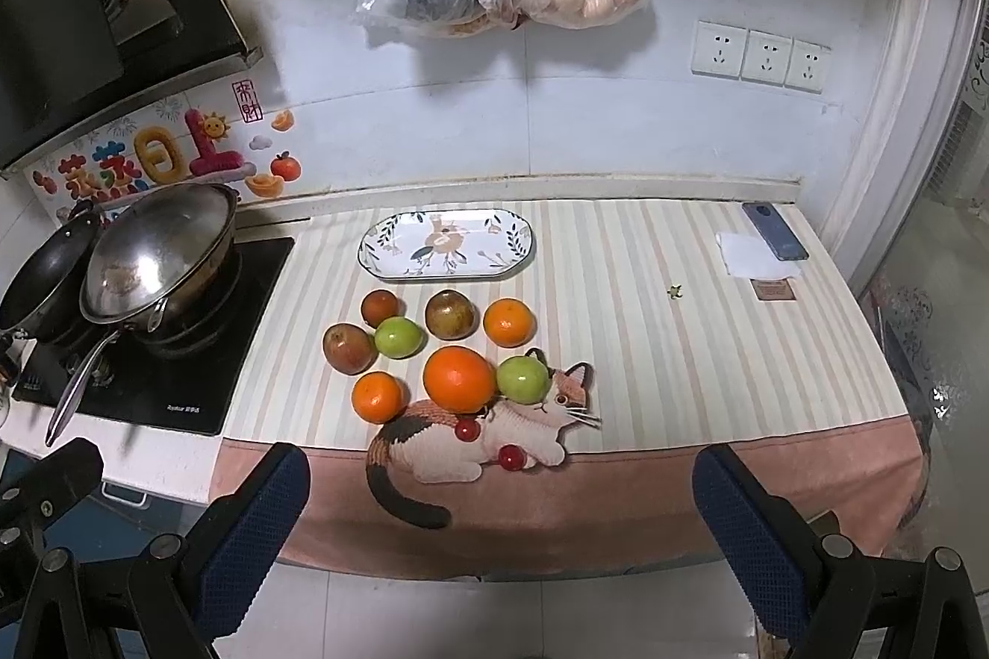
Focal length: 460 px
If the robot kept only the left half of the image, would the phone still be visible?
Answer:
no
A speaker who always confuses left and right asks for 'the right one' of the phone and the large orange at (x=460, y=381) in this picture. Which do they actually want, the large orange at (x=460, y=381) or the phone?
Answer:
the large orange
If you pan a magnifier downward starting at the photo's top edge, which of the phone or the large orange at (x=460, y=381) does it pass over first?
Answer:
the phone
